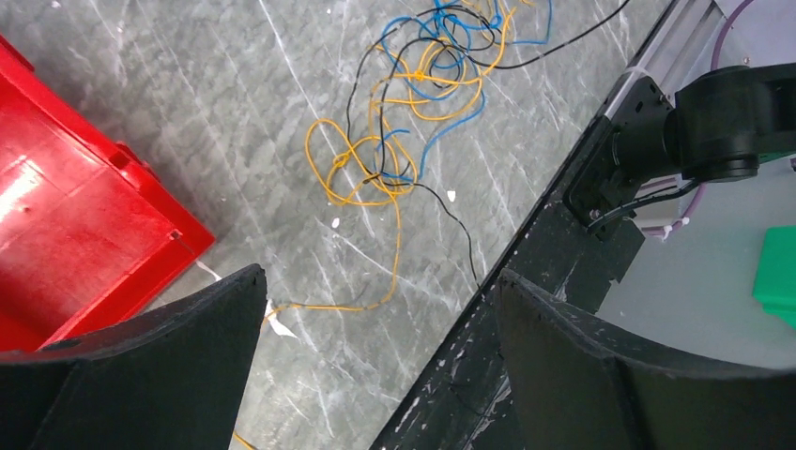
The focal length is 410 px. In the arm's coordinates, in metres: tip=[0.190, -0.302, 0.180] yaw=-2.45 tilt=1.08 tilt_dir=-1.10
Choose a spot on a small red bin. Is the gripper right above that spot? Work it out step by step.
Small red bin: at (100, 236)
Spot straight below the gripper: (301, 280)
Gap right in the picture ≈ -0.128 m
Gap up in the picture ≈ 0.024 m
Picture right, in the arm's axes = (cos(yaw), sin(yaw)) = (cos(-2.45), sin(-2.45)) = (-0.770, -0.638)
Picture up, in the arm's axes = (-sin(yaw), cos(yaw)) = (0.638, -0.770)
Move = gap right × picture right + gap up × picture up = -0.128 × (-0.770, -0.638) + 0.024 × (0.638, -0.770) = (0.114, 0.063) m
Target = tip + move = (0.190, -0.302) + (0.114, 0.063) = (0.304, -0.239) m
Length of the move = √(0.114² + 0.063²) = 0.130 m
Lined up (within 0.02 m)? 0.130 ≥ 0.02, so no
